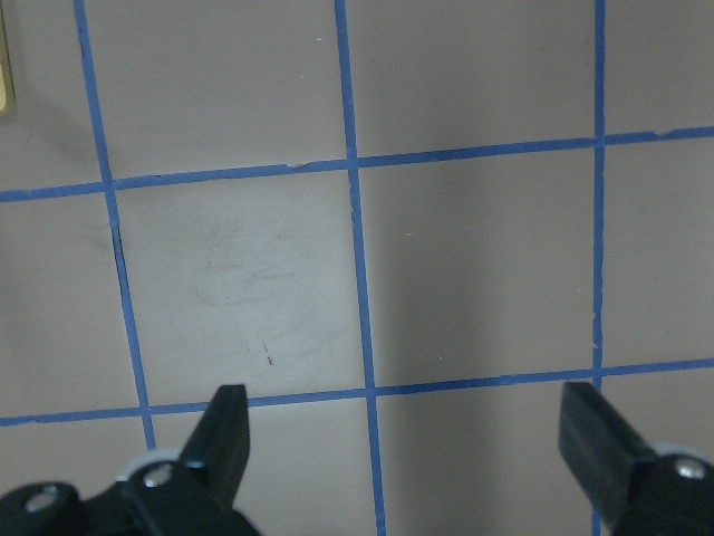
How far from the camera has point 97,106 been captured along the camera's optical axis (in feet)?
1.62

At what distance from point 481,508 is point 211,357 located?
1.112ft

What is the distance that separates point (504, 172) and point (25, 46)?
46.7 centimetres

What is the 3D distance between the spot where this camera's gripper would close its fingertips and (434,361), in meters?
0.40

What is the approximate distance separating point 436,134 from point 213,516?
461 millimetres

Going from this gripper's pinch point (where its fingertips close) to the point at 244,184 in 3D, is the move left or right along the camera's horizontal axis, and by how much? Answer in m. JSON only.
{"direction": "left", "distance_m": 0.130}

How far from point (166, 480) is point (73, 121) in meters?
0.50

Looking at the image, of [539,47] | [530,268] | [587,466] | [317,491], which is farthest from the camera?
[317,491]

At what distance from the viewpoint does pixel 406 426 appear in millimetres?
559

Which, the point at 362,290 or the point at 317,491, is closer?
the point at 362,290

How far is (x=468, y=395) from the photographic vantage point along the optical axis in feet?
1.81

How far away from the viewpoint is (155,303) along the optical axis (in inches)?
20.92

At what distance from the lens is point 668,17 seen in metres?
0.48

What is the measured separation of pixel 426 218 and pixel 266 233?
160mm

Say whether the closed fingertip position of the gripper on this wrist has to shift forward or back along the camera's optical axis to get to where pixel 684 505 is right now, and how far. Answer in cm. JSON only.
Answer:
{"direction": "back", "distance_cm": 7.1}

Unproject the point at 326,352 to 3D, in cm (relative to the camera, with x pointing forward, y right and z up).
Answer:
(54.3, -4.1, -8.9)

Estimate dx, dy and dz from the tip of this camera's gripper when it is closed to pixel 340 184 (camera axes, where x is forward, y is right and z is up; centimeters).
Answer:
(35.1, -3.6, 11.8)

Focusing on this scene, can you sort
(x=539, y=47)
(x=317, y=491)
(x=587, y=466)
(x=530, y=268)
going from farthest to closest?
1. (x=317, y=491)
2. (x=530, y=268)
3. (x=539, y=47)
4. (x=587, y=466)

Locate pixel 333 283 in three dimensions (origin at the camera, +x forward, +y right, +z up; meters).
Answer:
(0.529, -0.034, -0.017)

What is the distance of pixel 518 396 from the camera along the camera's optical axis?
1.817ft

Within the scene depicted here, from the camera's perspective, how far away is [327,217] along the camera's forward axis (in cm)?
51.6

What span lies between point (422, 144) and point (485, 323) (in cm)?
19.2

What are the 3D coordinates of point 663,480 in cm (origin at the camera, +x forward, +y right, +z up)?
(9.6, 5.5, -4.0)

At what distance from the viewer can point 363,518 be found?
0.58m

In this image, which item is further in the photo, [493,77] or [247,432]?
[493,77]

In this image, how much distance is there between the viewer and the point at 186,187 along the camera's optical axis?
50.9cm
